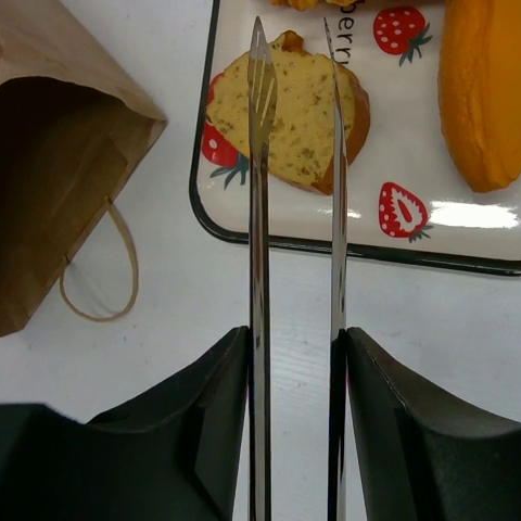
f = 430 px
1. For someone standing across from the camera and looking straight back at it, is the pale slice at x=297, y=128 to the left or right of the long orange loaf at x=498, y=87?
right
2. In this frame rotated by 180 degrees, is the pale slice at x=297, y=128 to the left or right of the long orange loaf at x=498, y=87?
right
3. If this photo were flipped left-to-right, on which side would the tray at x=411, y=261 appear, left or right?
left
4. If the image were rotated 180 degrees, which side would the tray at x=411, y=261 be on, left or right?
left
